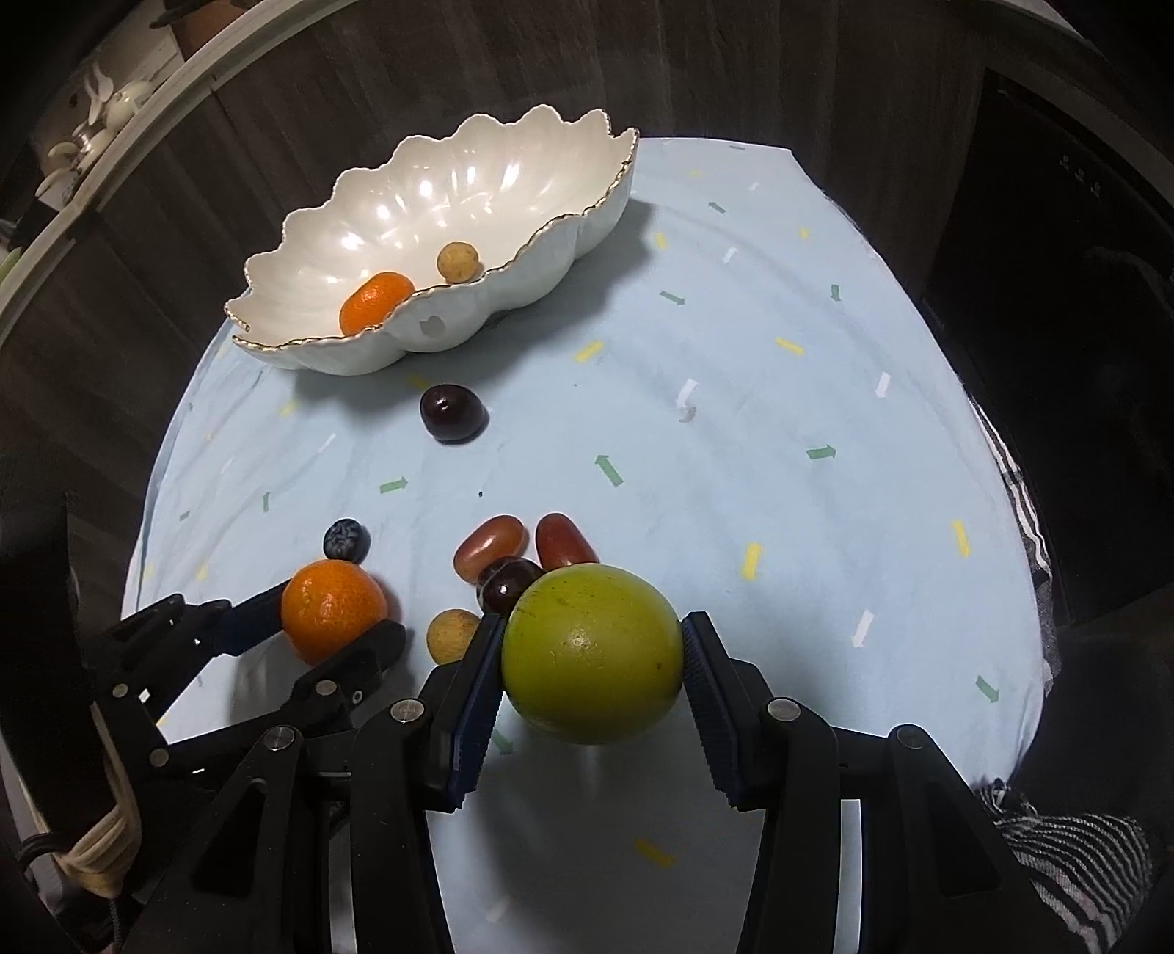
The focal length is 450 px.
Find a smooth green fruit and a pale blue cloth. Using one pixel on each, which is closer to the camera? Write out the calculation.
Smooth green fruit: at (593, 654), depth ≈ 9.5 cm
Pale blue cloth: at (544, 866), depth ≈ 11.9 cm
Depths: 9.5 < 11.9
Answer: smooth green fruit
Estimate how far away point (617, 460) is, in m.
0.185
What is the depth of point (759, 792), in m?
0.061
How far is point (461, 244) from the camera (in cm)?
23.3
